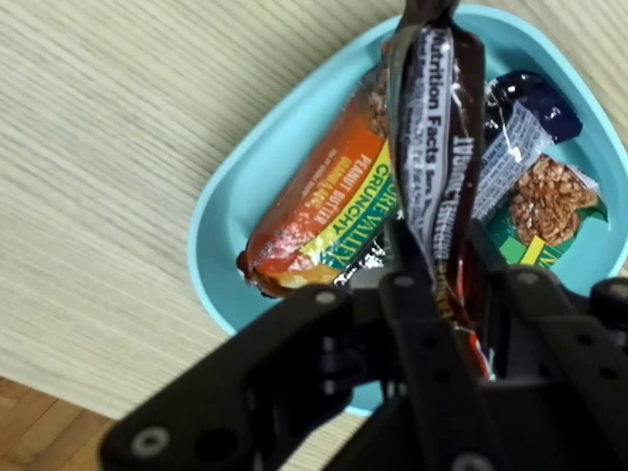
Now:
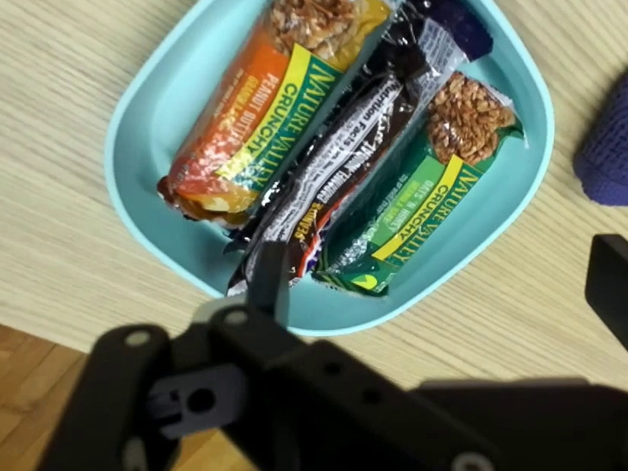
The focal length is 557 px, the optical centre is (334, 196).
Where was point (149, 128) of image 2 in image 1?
[228, 202]
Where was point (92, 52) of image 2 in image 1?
[180, 125]
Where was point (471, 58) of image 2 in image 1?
[556, 141]
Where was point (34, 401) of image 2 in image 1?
[36, 453]
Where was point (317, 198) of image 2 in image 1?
hidden
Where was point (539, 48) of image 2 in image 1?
[619, 131]
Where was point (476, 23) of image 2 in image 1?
[566, 108]
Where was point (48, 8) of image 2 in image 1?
[142, 82]
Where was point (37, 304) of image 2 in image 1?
[92, 376]
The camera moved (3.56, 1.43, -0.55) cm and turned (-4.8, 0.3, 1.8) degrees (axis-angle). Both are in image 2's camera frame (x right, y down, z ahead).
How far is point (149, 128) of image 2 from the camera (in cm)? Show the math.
Match in image 1: (228, 202)
Lens distortion: small
Without the rotation = (228, 202) rotated by (4.8, -0.3, -1.8) degrees = (224, 159)
Shift in x = 224 - 149 = 75 px
Pixels from centre = 224 - 334 = -110 px
Depth = (focal length * move right - pixels from centre * move ahead) / shift = (557 * 3.56 - (-110) * (-0.55)) / 75 = (1982.92 - 60.5) / 75 = 1922.42 / 75 = 25.6 cm
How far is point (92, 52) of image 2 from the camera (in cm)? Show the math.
Match in image 1: (180, 125)
Lens distortion: small
Without the rotation = (180, 125) rotated by (4.8, -0.3, -1.8) degrees = (172, 82)
Shift in x = 172 - 92 = 80 px
Pixels from centre = 172 - 334 = -162 px
Depth = (focal length * move right - pixels from centre * move ahead) / shift = (557 * 3.56 - (-162) * (-0.55)) / 80 = (1982.92 - 89.1) / 80 = 1893.82 / 80 = 23.7 cm
